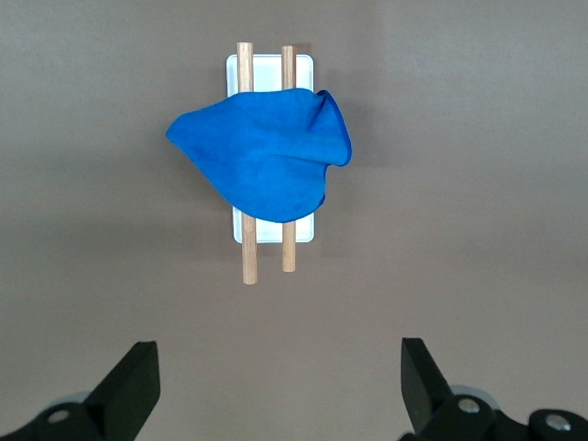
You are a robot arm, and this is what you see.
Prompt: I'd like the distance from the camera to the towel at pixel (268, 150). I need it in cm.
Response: Approx. 37.4 centimetres.

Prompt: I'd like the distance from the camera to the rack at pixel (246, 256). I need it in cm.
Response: Approx. 42.0 centimetres.

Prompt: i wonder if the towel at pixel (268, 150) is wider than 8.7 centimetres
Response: Yep.

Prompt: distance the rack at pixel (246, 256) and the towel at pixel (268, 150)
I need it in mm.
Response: Approx. 116 millimetres.

